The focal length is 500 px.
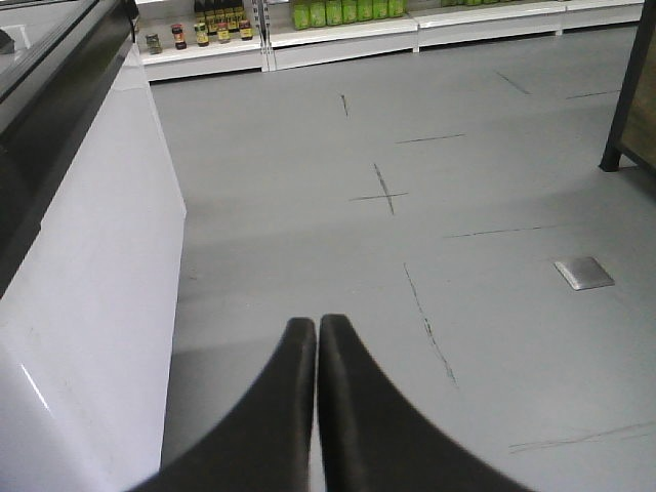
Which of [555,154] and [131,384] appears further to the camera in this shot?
[555,154]

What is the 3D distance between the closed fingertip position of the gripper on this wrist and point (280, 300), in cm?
134.3

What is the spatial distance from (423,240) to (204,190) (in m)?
0.898

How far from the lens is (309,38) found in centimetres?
309.4

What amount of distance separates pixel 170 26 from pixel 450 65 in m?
1.806

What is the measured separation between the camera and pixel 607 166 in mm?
1842

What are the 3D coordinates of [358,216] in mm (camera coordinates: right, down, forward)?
(153, -26, 1756)

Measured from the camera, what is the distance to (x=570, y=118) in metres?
2.215

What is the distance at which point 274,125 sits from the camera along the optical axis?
246.4 cm

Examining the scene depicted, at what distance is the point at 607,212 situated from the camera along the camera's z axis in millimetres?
1638

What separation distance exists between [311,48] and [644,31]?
1926mm

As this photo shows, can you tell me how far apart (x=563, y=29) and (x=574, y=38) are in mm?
138

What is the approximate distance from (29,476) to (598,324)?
1264 mm

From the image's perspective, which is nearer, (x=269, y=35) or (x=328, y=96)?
(x=328, y=96)

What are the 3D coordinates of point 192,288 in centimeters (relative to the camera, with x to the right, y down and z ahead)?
(-36.7, 19.3, 152.4)

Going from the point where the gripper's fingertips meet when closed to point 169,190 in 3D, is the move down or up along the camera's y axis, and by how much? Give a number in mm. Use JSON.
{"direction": "up", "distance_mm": 107}

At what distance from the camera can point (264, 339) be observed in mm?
1329

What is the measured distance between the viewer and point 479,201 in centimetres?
176.4

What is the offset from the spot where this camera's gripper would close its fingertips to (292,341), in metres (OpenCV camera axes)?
(-0.005, -0.006, -0.019)

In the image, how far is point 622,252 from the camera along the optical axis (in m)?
1.476

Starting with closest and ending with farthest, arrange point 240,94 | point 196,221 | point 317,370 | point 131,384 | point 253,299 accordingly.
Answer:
point 317,370 < point 131,384 < point 253,299 < point 196,221 < point 240,94

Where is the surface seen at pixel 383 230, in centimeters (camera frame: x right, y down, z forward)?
(23.1, 1.9, 167.9)

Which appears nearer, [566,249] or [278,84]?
[566,249]

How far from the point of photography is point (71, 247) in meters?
0.550

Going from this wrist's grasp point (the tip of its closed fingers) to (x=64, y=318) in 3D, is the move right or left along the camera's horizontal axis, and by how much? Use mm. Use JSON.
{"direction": "left", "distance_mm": 246}

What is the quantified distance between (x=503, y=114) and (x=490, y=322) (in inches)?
52.28

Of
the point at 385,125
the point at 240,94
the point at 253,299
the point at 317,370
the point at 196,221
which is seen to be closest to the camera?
the point at 317,370
